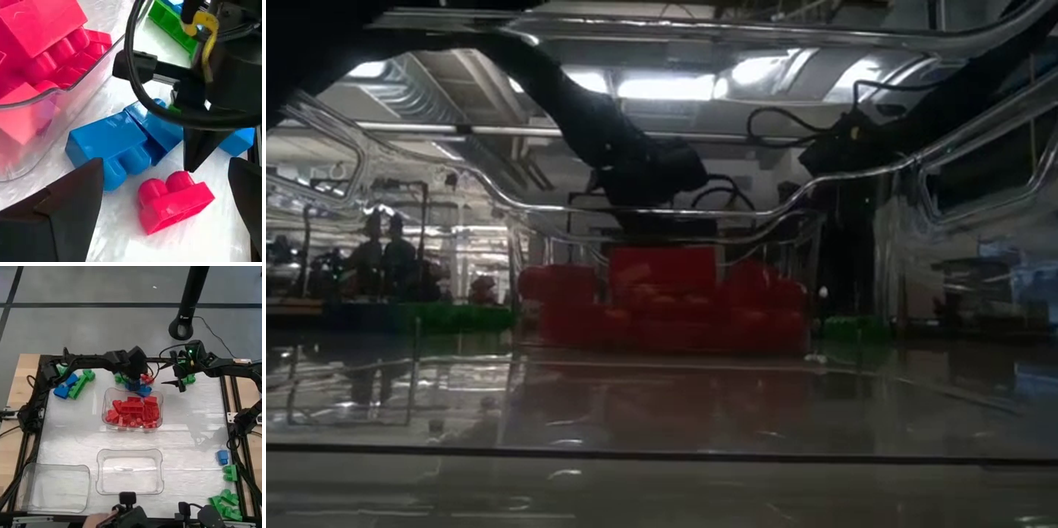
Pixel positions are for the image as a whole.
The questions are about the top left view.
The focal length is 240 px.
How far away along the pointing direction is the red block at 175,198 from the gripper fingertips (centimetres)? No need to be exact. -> The along-axis distance from the fingertips to the red block at 175,198 works out to 8 centimetres.
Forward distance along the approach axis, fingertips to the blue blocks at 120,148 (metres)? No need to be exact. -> For the fingertips to be even with the blue blocks at 120,148, the arm must advance 0.10 metres.
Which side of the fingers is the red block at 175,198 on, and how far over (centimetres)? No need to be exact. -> The lateral shift required before the jaws line up with the red block at 175,198 is 2 centimetres to the right.
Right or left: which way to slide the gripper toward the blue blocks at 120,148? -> Measured against the claw, the blue blocks at 120,148 lies left.
